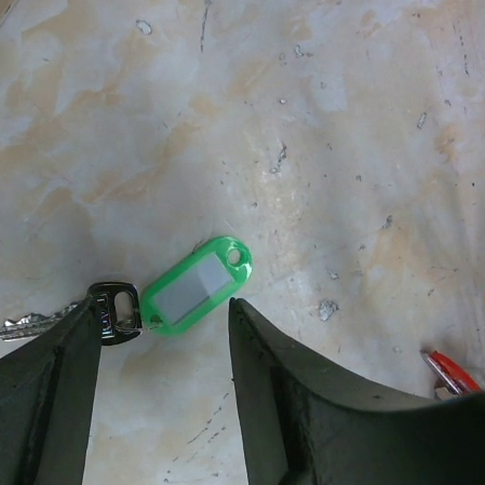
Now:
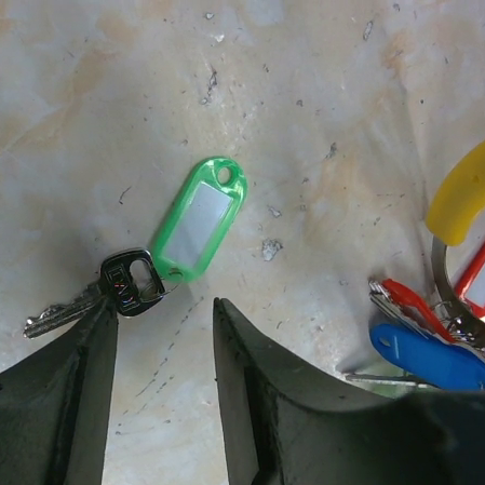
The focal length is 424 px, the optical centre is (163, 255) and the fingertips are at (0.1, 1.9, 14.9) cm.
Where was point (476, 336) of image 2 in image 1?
out of view
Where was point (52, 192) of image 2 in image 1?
[134, 238]
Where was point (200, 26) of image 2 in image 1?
[275, 109]
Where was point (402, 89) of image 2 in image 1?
[454, 172]
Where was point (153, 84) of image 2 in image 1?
[231, 154]
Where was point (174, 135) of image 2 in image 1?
[245, 198]
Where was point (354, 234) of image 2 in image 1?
[408, 303]
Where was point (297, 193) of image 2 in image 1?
[354, 259]
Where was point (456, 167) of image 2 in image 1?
out of view
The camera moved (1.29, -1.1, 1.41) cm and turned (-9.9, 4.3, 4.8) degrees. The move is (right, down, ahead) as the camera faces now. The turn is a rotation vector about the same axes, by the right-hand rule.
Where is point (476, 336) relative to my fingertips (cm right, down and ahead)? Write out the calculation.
Same point in image 1: out of view, so can't triangulate
Depth by eye ≈ 17.8 cm
Right of the camera ≈ 13.4 cm
Down from the camera ≈ 3.5 cm
From the fingertips = (right, down, depth) − fingertips = (13.4, 3.5, 17.8) − (0.1, 1.9, 14.9) = (13.3, 1.6, 2.9) cm
Between the fingers? no
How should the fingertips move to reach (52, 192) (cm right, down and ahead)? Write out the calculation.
Same point in image 1: (134, 238)
Lens distortion: small
Without the rotation = (134, 238) rotated by (9.9, -4.3, -4.8) degrees = (96, 167)
Shift in x = 96 − 52 = 44 px
Pixels from centre = 96 − 163 = -67 px
Depth = (focal length × move right − pixels from centre × move ahead) ÷ shift = (424 × 1.29 − (-67) × 1.41) ÷ 44 = (546.96 − (-94.47)) ÷ 44 = 641.43 ÷ 44 = 14.6 cm
Right of the camera = (x − centre x) × depth ÷ focal length = (52 − 163) × 14.6 ÷ 424 = -3.8 cm
Down from the camera = (y − centre y) × depth ÷ focal length = (192 − 255) × 14.6 ÷ 424 = -2.2 cm
From the fingertips = (right, down, depth) − fingertips = (-3.8, -2.2, 14.6) − (0.1, 1.9, 14.9) = (-3.9, -4.1, -0.3) cm
Between the fingers? no
